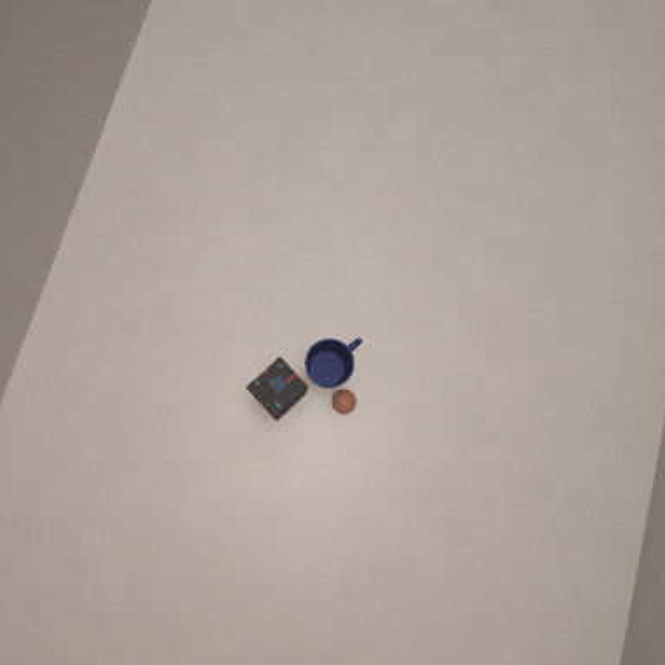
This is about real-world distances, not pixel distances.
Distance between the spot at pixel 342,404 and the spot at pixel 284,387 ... 16 cm
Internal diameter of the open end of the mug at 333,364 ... 7 cm
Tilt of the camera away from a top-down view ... 11 degrees
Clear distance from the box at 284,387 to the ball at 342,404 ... 4 cm
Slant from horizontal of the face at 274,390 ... 0 degrees
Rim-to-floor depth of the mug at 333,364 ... 7 cm
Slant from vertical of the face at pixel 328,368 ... 90 degrees
